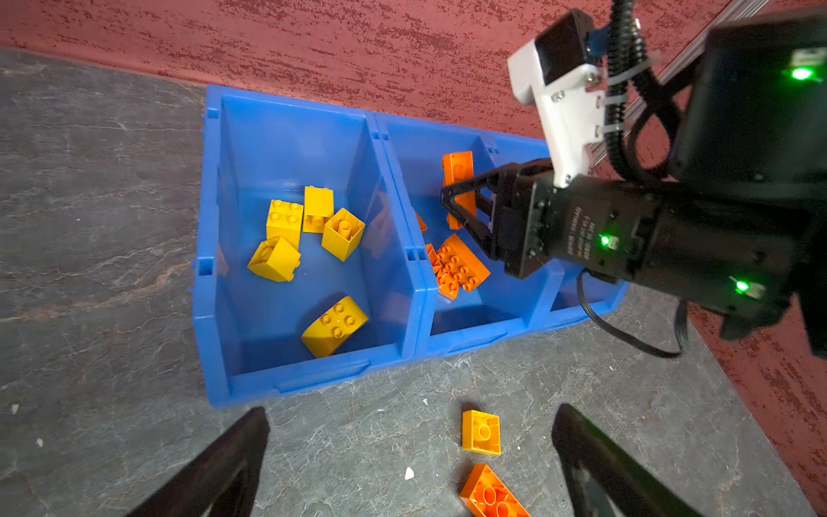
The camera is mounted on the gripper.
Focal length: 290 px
Q: When packing items in order from the camera's right side to its left side, would the gripper be packed before the orange lego at x=489, y=499?
A: no
Q: Would moving the yellow brick at x=285, y=212 leftward in the camera view bring it horizontally closer to the orange lego at x=489, y=499?
A: no
Q: A scan reads the image's pixels row by row starting from the top. Which does it reach first, the orange lego at x=489, y=499 or the yellow lego at x=343, y=320?
A: the yellow lego
